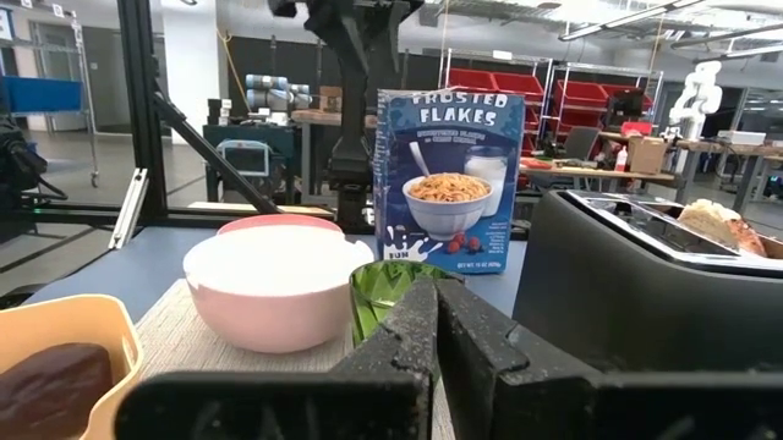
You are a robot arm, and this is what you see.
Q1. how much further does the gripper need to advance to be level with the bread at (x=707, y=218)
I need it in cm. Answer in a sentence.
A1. The along-axis distance from the fingertips to the bread at (x=707, y=218) works out to 15.3 centimeters.

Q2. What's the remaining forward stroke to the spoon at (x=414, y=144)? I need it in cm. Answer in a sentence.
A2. The approach depth from the fingertips to the spoon at (x=414, y=144) is about 42.6 centimeters.

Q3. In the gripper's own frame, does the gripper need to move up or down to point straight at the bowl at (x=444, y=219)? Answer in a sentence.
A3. In the gripper frame, the vertical direction toward the bowl at (x=444, y=219) is down.

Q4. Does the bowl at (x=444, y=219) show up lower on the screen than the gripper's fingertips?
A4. No.

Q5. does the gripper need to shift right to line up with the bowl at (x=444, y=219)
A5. yes

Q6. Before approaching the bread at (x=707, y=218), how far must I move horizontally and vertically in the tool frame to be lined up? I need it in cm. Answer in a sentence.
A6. Aligning the claw with the bread at (x=707, y=218) in the gripper's frame takes 20.1 centimeters right and 3.4 centimeters down.

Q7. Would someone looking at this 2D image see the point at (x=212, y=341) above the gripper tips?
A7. No.

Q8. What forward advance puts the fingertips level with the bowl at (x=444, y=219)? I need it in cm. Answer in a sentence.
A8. The fingertips would come level with the bowl at (x=444, y=219) after a forward move of 42.2 centimeters.

